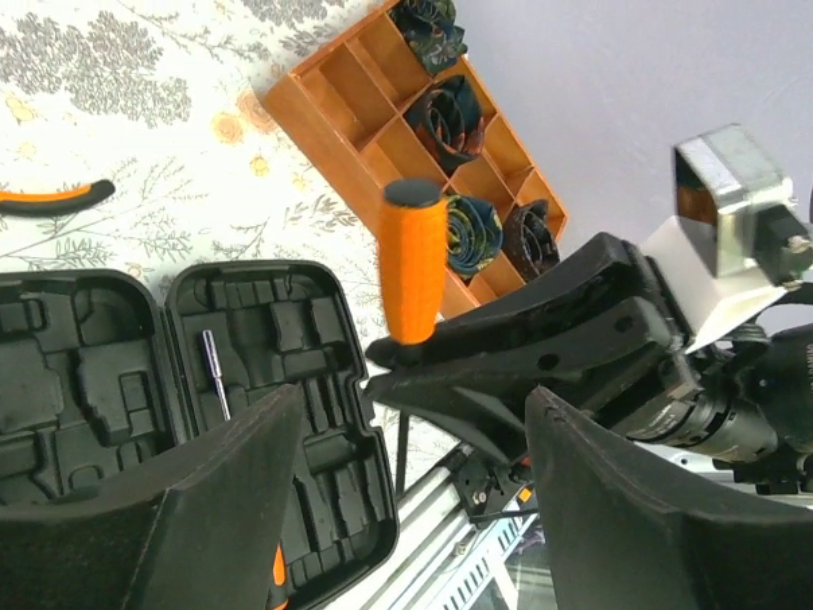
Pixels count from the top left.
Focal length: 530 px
- Relative to the camera, is the orange handle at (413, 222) closer or farther than the case at (102, 384)?
= closer
- If the robot picked up the case at (102, 384), would it need to carry it left or right to reach the orange handle?
= right
- In screen terms, is the orange handle up or down from the case at (102, 384)?
= up
